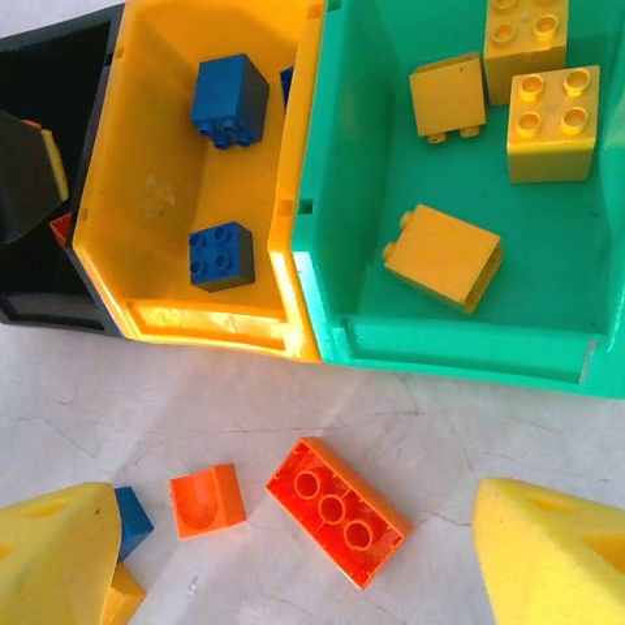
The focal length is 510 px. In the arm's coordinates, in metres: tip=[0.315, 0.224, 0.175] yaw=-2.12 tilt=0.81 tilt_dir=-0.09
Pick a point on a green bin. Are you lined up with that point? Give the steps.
Green bin: pixel (561, 318)
Where the gripper would land if lowered vertically: (444, 468)
Gap right in the picture ≈ 0.056 m
Gap up in the picture ≈ 0.064 m
Picture right, in the arm's axes = (cos(yaw), sin(yaw)) = (cos(-2.12), sin(-2.12)) = (-0.522, -0.853)
Picture up, in the arm's axes = (-sin(yaw), cos(yaw)) = (0.853, -0.522)
Move = gap right × picture right + gap up × picture up = 0.056 × (-0.522, -0.853) + 0.064 × (0.853, -0.522) = (0.025, -0.081) m
Goal = tip + move = (0.315, 0.224) + (0.025, -0.081) = (0.340, 0.143) m
Distance to move = √(0.025² + (-0.081)²) = 0.085 m
Lined up (within 0.02 m)? 0.085 ≥ 0.02, so no
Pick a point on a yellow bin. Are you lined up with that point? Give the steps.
Yellow bin: pixel (159, 185)
Where the gripper would land if lowered vertically: (444, 468)
Gap right in the picture ≈ -0.136 m
Gap up in the picture ≈ 0.155 m
Picture right, in the arm's axes = (cos(yaw), sin(yaw)) = (cos(-2.12), sin(-2.12)) = (-0.522, -0.853)
Picture up, in the arm's axes = (-sin(yaw), cos(yaw)) = (0.853, -0.522)
Move = gap right × picture right + gap up × picture up = -0.136 × (-0.522, -0.853) + 0.155 × (0.853, -0.522) = (0.203, 0.035) m
Goal = tip + move = (0.315, 0.224) + (0.203, 0.035) = (0.518, 0.259) m
Distance to move = √(0.203² + 0.035²) = 0.206 m
Lined up (within 0.02 m)? 0.206 ≥ 0.02, so no
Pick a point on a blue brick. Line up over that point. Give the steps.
Blue brick: pixel (137, 526)
Where the gripper would land if lowered vertically: (444, 468)
Gap right in the picture ≈ -0.174 m
Gap up in the picture ≈ -0.034 m
Picture right, in the arm's axes = (cos(yaw), sin(yaw)) = (cos(-2.12), sin(-2.12)) = (-0.522, -0.853)
Picture up, in the arm's axes = (-sin(yaw), cos(yaw)) = (0.853, -0.522)
Move = gap right × picture right + gap up × picture up = -0.174 × (-0.522, -0.853) + (-0.034) × (0.853, -0.522) = (0.062, 0.166) m
Goal = tip + move = (0.315, 0.224) + (0.062, 0.166) = (0.377, 0.390) m
Distance to move = √(0.062² + 0.166²) = 0.177 m
Lined up before the move (within 0.02 m)? 0.177 ≥ 0.02, so no
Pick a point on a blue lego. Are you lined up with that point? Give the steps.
Blue lego: pixel (232, 91)
Where the gripper would land if lowered vertically: (444, 468)
Gap right in the picture ≈ -0.091 m
Gap up in the picture ≈ 0.203 m
Picture right, in the arm's axes = (cos(yaw), sin(yaw)) = (cos(-2.12), sin(-2.12)) = (-0.522, -0.853)
Picture up, in the arm's axes = (-sin(yaw), cos(yaw)) = (0.853, -0.522)
Move = gap right × picture right + gap up × picture up = -0.091 × (-0.522, -0.853) + 0.203 × (0.853, -0.522) = (0.221, -0.028) m
Goal = tip + move = (0.315, 0.224) + (0.221, -0.028) = (0.536, 0.196) m
Distance to move = √(0.221² + (-0.028)²) = 0.223 m
Lined up (within 0.02 m)? 0.223 ≥ 0.02, so no
